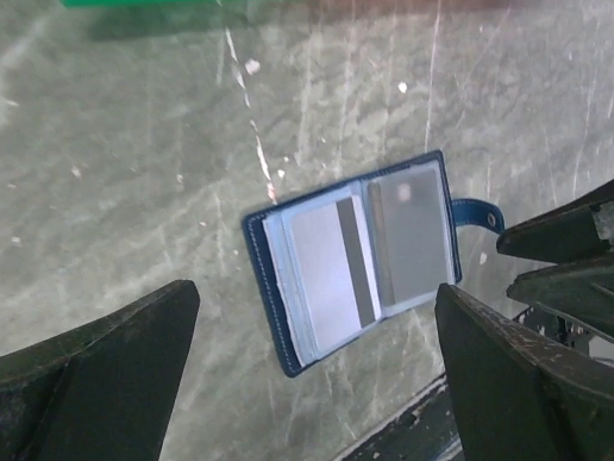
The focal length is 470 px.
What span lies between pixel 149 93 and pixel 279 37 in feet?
0.266

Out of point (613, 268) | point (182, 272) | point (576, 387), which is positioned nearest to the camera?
point (576, 387)

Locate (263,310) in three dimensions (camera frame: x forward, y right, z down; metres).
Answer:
(0.275, -0.025, 0.047)

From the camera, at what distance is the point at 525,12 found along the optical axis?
0.381m

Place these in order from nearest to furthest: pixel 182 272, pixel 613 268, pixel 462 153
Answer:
pixel 613 268
pixel 182 272
pixel 462 153

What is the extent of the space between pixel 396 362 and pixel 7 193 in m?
0.262

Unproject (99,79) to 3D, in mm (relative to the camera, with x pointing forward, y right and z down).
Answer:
(218, -95, -69)

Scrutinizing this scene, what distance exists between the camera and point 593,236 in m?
0.233

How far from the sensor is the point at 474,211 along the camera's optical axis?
0.340m

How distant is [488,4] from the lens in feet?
1.165

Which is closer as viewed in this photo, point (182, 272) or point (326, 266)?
point (182, 272)

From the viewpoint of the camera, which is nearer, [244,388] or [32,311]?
[32,311]

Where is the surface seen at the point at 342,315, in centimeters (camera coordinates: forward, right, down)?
(29.2, 2.2, 5.3)

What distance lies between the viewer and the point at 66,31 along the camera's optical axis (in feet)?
0.685

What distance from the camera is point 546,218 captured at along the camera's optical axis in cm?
23.5

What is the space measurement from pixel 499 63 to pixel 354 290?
226 millimetres

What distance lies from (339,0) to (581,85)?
295 mm

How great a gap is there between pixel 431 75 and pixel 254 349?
0.733 feet

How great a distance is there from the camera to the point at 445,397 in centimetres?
37.1

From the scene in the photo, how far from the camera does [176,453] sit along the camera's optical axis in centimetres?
25.5

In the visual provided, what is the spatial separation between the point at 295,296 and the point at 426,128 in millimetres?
156

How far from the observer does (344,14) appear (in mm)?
285

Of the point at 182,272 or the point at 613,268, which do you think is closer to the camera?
the point at 613,268
